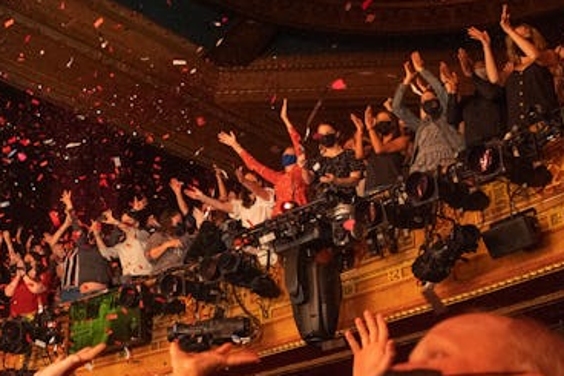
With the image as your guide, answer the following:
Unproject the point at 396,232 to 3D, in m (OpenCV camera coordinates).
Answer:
(0.68, 0.27, 5.84)

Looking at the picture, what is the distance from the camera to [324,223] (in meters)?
5.63

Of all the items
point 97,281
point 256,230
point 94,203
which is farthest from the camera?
point 94,203

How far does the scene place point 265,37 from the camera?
38.6ft

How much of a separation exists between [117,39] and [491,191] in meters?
6.40

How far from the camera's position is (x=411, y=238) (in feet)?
19.1

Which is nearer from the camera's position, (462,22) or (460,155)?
(460,155)

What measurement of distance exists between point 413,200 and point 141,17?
665 cm

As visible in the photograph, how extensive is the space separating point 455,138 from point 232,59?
21.2ft

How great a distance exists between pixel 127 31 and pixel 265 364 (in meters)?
5.51

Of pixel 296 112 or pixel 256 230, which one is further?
pixel 296 112

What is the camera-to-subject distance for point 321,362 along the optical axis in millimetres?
6409

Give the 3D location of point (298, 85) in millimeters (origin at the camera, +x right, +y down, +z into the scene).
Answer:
(185, -1234, 11685)

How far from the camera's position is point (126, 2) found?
10.9 m

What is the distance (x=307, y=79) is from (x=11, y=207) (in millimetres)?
3850

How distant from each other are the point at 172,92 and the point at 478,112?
6.40 m

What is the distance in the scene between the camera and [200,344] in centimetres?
607

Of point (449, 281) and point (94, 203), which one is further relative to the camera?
point (94, 203)

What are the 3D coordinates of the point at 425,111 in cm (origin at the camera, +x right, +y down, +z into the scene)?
(84, -45, 581)

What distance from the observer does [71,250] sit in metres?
7.66

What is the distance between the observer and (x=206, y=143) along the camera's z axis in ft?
38.6

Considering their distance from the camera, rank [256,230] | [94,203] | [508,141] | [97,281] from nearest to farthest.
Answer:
[508,141]
[256,230]
[97,281]
[94,203]

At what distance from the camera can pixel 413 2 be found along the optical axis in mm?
11731
